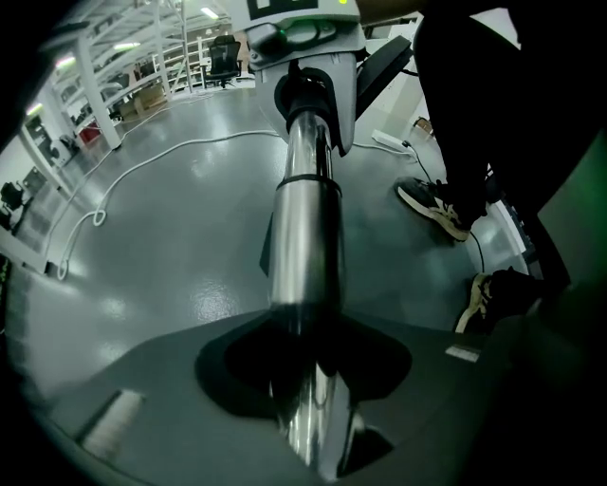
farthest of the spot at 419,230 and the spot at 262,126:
the spot at 262,126
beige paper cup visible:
false
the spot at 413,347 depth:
0.188 meters
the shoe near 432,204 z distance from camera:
0.330 meters
